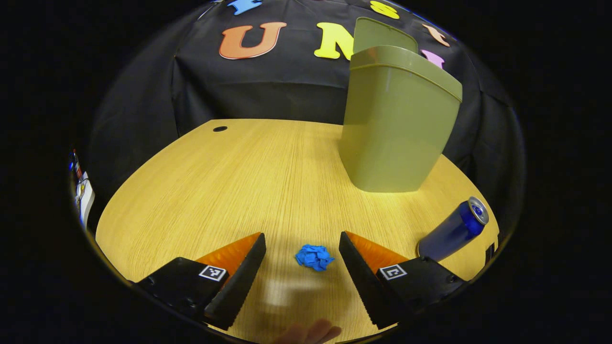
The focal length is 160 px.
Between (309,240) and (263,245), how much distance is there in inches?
2.30

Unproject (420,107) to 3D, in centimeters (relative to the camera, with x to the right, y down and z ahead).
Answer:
(16.2, -10.7, 14.4)

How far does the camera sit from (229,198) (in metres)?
0.211

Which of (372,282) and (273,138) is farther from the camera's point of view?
(273,138)

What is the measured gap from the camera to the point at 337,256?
0.502 ft

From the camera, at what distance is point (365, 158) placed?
0.713 feet

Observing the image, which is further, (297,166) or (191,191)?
(297,166)

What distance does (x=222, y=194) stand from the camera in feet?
0.709

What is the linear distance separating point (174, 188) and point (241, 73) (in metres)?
0.561

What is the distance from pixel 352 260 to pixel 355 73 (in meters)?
0.308

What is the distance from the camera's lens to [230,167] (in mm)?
274

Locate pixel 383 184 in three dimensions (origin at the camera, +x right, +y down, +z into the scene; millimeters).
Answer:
(138, 17, 240)

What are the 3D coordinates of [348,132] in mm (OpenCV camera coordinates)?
(88, -98, 281)

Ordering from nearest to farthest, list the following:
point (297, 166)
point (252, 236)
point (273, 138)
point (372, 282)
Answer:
point (372, 282), point (252, 236), point (297, 166), point (273, 138)

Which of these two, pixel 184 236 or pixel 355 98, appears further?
pixel 355 98

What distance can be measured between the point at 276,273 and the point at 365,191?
20.3cm

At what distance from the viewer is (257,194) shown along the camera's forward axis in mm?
226

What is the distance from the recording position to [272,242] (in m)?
0.162

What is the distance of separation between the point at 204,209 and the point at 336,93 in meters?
0.644

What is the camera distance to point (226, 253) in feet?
0.315

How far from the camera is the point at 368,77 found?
0.160m

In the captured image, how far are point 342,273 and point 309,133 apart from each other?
425mm

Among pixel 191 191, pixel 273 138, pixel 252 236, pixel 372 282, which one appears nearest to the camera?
pixel 372 282
